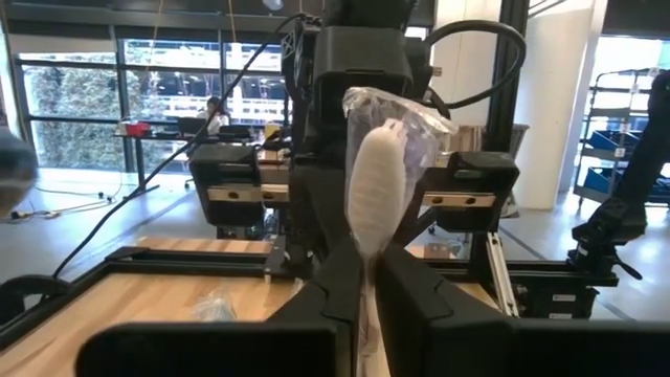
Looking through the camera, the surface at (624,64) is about 3.79 meters away.
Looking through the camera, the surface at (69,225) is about 3.16 meters away.
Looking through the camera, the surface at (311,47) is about 0.26 meters away.
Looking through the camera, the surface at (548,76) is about 3.83 meters away.
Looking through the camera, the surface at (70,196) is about 3.84 meters away.
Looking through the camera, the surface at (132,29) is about 4.20 meters away.
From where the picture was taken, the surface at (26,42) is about 4.20 meters away.
